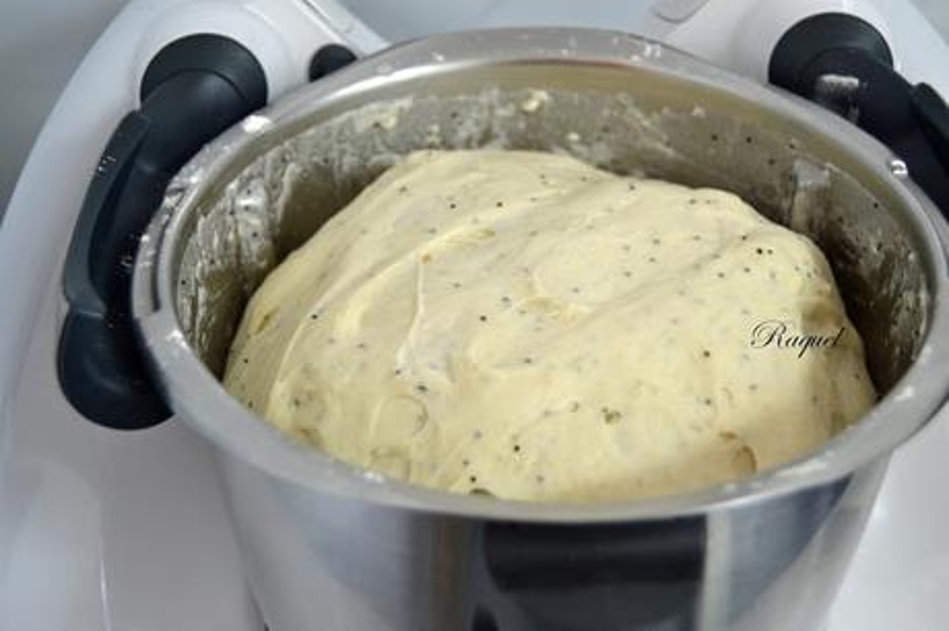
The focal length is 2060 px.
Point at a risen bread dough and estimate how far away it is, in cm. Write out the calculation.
Pixel: (547, 330)
Edges: (244, 318), (857, 349)
Size in pixels = √((857 - 244)² + (349 - 318)²) = 614 px
Physical size ≈ 15.0 cm
Distance = focal length × physical size / size in pixels = 2060 × 15.0 / 614 = 50.3 cm
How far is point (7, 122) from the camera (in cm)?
66.2
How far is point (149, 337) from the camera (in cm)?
46.2
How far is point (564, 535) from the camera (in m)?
0.42
